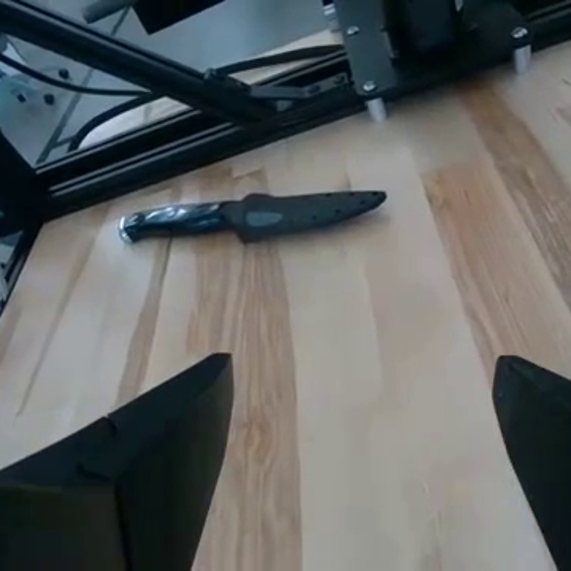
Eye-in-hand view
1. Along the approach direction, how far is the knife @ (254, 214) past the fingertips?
~9.0 in
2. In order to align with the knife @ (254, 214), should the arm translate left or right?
left
